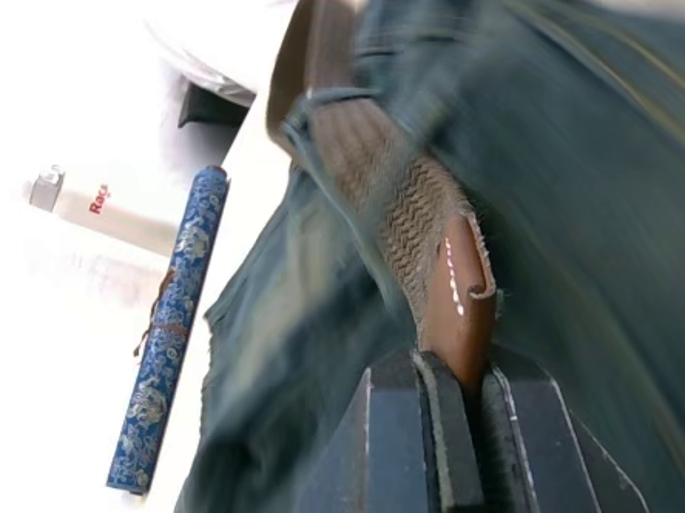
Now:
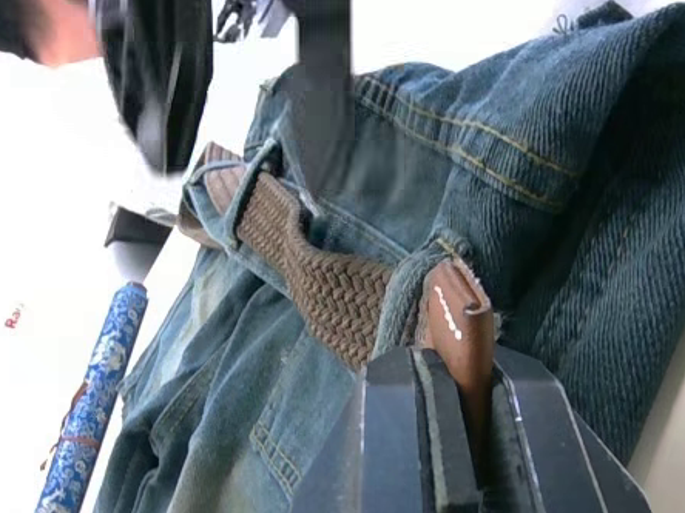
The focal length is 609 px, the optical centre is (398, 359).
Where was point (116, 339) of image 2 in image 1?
[199, 226]
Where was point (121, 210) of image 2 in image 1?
[192, 86]
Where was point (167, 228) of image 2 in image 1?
[243, 108]
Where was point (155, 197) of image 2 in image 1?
[229, 73]
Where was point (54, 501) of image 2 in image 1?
[150, 386]
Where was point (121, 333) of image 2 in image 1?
[203, 219]
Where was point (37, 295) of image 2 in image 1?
[118, 179]
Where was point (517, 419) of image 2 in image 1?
on the gripper
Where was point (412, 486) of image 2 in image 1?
on the gripper
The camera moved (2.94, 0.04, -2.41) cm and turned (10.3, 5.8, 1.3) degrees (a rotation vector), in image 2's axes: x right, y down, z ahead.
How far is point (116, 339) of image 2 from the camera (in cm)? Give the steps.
Same point in image 1: (199, 226)
Lens distortion: small
With the camera's turn undone = (199, 226) rotated by (-10.3, -5.8, -1.3) degrees = (132, 340)
Disparity in x = 132 - 116 = 16 px
Pixels from centre = 132 - 398 = -266 px
Depth = (focal length * move right - pixels from centre * move ahead) / disparity = (609 * 2.94 - (-266) * (-2.41)) / 16 = (1790.46 - 641.06) / 16 = 1149.4 / 16 = 71.8 cm
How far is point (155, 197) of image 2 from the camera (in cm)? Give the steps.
Same point in image 1: (229, 73)
Lens distortion: small
With the camera's turn undone = (229, 73) rotated by (-10.3, -5.8, -1.3) degrees = (169, 195)
Disparity in x = 169 - 155 = 14 px
Pixels from centre = 169 - 398 = -229 px
Depth = (focal length * move right - pixels from centre * move ahead) / disparity = (609 * 2.94 - (-229) * (-2.41)) / 14 = (1790.46 - 551.89) / 14 = 1238.57 / 14 = 88.5 cm
